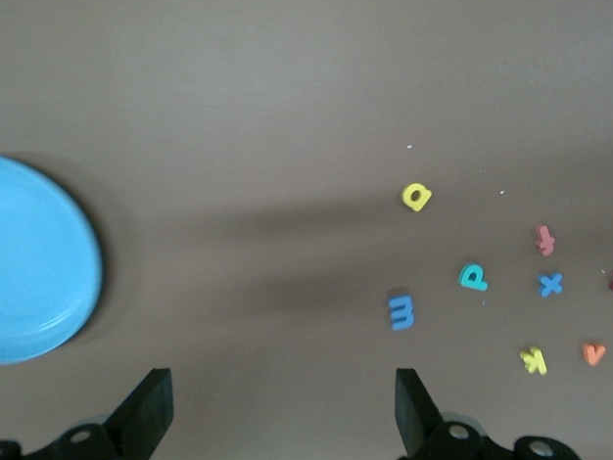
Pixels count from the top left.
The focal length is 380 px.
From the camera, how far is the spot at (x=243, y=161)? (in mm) 358
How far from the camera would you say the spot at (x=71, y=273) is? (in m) 0.354
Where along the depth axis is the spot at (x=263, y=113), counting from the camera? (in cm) 35.1
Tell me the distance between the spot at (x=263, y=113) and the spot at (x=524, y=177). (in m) 0.271
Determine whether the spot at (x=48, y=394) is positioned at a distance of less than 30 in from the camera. yes
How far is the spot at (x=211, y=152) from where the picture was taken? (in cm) 35.4
